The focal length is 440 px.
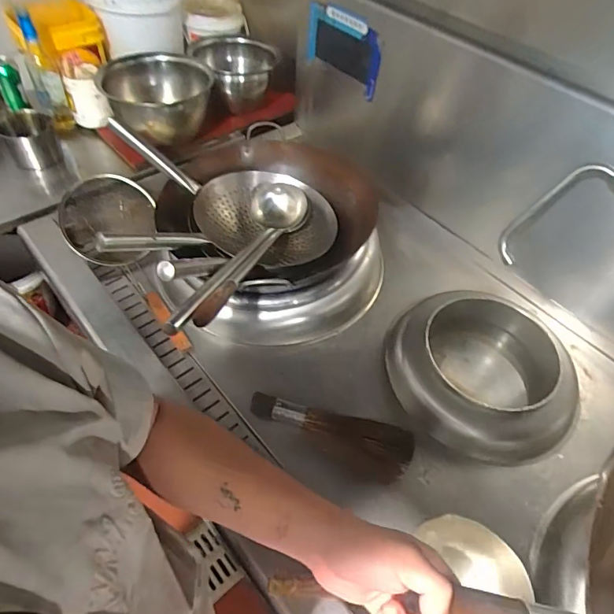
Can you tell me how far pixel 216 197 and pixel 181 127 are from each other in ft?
1.226

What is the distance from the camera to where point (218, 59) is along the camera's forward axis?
1.467 metres

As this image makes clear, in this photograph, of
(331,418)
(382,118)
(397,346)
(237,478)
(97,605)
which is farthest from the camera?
(382,118)

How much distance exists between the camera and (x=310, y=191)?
108.4 centimetres

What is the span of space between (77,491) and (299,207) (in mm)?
895

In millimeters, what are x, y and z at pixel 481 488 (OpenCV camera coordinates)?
(310, 323, 789)

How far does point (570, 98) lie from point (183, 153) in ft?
3.086

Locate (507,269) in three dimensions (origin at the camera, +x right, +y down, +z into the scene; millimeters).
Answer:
(504, -94, 1116)

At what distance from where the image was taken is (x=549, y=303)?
107.5 centimetres

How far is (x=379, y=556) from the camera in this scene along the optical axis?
1.096 feet

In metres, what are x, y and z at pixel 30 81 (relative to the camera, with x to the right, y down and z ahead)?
(-0.811, -0.661, 1.300)

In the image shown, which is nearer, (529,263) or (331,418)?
(331,418)

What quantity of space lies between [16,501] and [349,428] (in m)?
0.608

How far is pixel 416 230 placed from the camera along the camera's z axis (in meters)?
1.170

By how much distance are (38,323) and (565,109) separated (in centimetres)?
106.8

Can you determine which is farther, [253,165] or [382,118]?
[382,118]

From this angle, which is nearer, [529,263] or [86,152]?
[529,263]

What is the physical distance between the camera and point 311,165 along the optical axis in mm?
1101

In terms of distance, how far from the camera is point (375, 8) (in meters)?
1.073

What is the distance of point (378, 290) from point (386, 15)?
2.053 feet

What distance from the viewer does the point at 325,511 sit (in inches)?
14.72

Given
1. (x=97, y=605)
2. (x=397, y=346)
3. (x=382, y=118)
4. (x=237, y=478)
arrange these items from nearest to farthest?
(x=97, y=605) → (x=237, y=478) → (x=397, y=346) → (x=382, y=118)

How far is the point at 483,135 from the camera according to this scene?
1138mm
